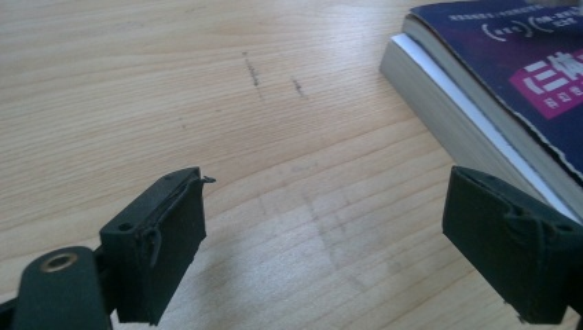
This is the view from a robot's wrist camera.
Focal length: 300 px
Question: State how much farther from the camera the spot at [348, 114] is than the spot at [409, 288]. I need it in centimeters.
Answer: 4.3cm

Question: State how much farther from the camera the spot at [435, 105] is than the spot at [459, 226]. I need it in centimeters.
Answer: 5.5cm

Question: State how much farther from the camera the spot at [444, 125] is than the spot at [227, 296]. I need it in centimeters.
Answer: 3.2cm

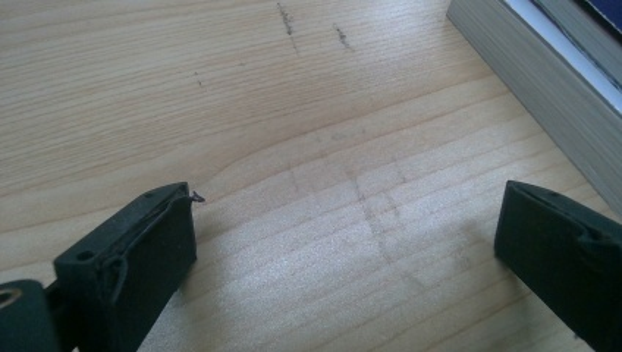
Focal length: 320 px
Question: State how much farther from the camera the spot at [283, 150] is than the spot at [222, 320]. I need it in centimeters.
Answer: 2.4cm

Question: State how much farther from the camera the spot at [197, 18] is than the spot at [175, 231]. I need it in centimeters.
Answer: 6.8cm

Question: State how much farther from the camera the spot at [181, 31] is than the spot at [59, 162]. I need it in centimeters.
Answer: 2.9cm

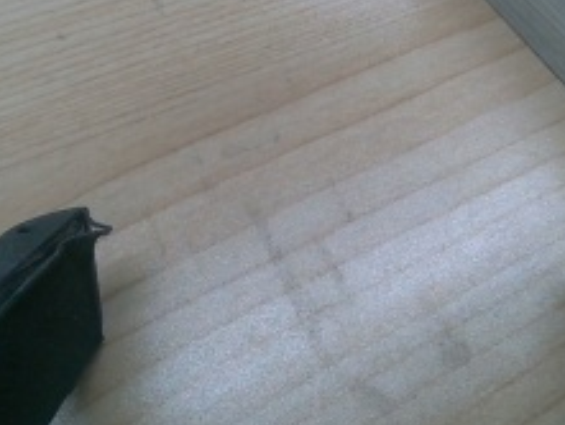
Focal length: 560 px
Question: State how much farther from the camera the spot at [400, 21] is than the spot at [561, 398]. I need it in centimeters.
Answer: 3.7cm

